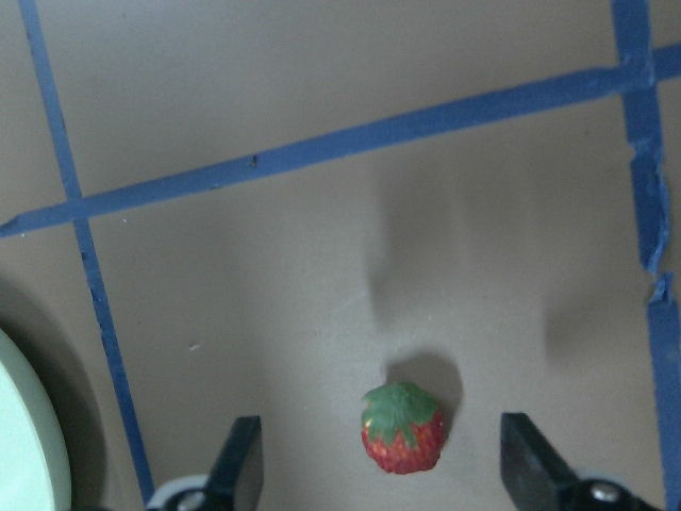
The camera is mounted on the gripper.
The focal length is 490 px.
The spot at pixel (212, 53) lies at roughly 20.0 cm from the camera.
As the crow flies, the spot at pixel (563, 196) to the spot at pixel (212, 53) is 14.5 cm.
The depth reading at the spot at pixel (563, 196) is 16.6 cm.
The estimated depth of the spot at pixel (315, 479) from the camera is 21.9 cm.
